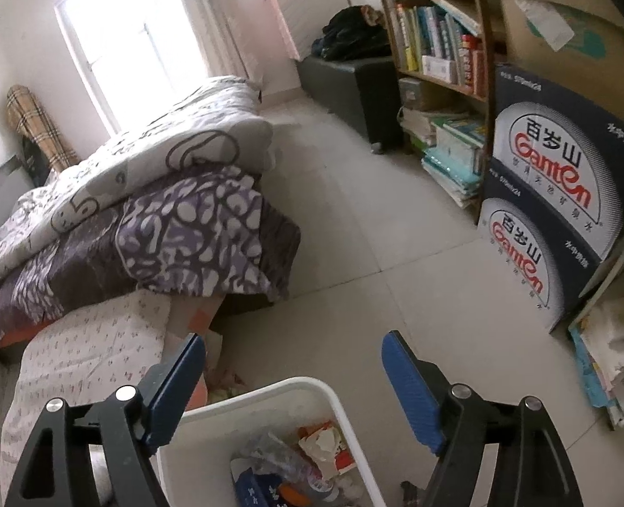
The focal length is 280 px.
Q: Give the 3D distance separating the spot at pixel <390, 176> and the spot at pixel <142, 165>. Reply in plain English.
A: In the real scene, the spot at pixel <390, 176> and the spot at pixel <142, 165> are separated by 80.6 centimeters, point to point.
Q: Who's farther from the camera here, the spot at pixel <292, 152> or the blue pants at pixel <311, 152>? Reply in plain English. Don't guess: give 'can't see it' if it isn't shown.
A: can't see it
